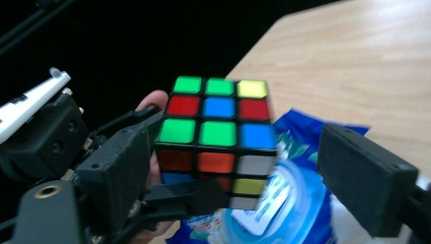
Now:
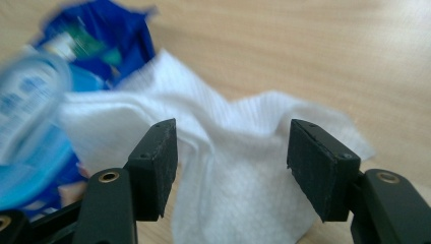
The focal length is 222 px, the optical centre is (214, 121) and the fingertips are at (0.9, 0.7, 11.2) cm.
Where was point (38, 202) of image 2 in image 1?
out of view
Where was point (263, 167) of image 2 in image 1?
out of view
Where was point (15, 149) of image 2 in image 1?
[267, 225]
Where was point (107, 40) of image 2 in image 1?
[310, 144]
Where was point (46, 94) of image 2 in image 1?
[285, 186]
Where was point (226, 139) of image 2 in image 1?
out of view
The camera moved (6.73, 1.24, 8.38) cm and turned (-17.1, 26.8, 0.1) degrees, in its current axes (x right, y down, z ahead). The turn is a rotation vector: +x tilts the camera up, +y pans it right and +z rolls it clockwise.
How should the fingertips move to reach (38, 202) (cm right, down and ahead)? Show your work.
In image 1: out of view, so can't triangulate
Depth ≈ 11.9 cm
Right of the camera ≈ -9.6 cm
Down from the camera ≈ 4.4 cm
Offset = (right, down, depth) − fingertips = (-9.6, 4.4, 11.9) − (0.9, 0.7, 11.2) = (-10.5, 3.7, 0.7) cm
Would closing now pinch that exact spot? no
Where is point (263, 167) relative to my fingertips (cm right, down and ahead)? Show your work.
In image 1: out of view, so can't triangulate
Depth ≈ 10.3 cm
Right of the camera = (x − centre x) × depth / focal length = (263 − 214) × 10.3 / 222 = 2.3 cm
Down from the camera = (y − centre y) × depth / focal length = (167 − 121) × 10.3 / 222 = 2.1 cm
Offset = (right, down, depth) − fingertips = (2.3, 2.1, 10.3) − (0.9, 0.7, 11.2) = (1.4, 1.4, -0.9) cm
Would closing now pinch that exact spot? maybe
